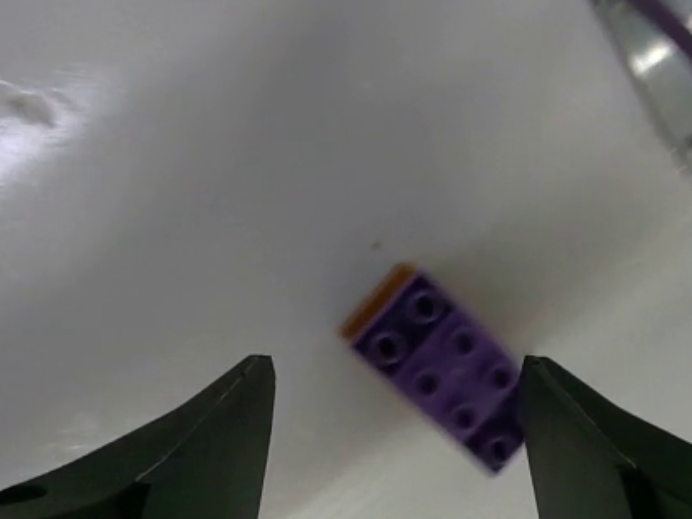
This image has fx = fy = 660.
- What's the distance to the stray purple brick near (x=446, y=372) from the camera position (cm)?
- 19.8 centimetres
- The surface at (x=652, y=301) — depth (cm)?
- 23.6 centimetres
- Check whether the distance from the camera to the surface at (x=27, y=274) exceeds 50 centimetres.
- no
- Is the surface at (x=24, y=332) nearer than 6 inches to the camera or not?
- no
